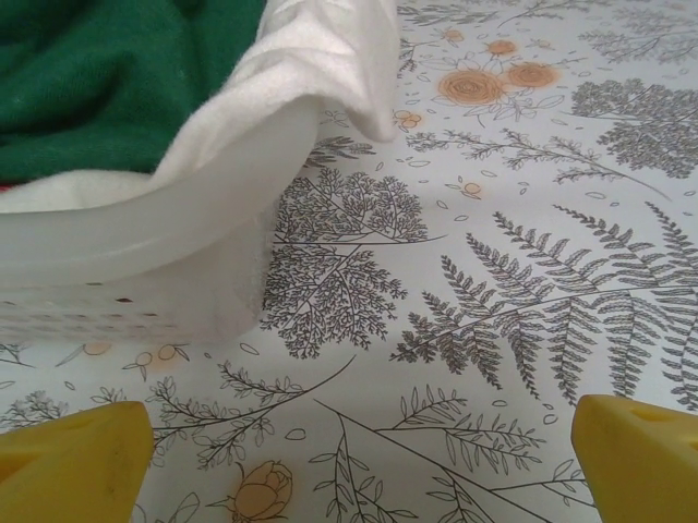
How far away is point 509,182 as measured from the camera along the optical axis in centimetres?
21.4

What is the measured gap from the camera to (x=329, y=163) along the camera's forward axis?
0.23 metres

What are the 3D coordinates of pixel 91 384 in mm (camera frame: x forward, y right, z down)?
(162, -101, 47)

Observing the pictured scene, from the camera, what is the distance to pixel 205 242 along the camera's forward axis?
73mm

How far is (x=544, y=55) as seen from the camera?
286 millimetres

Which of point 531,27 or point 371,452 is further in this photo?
point 531,27

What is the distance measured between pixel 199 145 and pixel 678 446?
0.09 m

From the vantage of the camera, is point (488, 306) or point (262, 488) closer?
point (262, 488)

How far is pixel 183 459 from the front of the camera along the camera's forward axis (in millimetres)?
143

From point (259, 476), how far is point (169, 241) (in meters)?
0.10

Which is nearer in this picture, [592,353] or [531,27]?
[592,353]

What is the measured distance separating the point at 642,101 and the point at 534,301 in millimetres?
166

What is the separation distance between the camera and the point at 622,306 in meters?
0.17

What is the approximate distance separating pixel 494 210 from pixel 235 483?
0.16 metres

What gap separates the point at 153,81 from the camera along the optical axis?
9.7cm

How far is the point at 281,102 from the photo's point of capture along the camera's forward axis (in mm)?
71

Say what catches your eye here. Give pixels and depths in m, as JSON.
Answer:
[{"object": "white cloth", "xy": [316, 55], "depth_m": 0.080}, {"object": "dark green t-shirt", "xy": [109, 76], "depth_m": 0.097}, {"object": "white basket", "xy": [164, 234], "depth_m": 0.069}]

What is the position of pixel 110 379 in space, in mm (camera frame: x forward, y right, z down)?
(162, -93, 45)
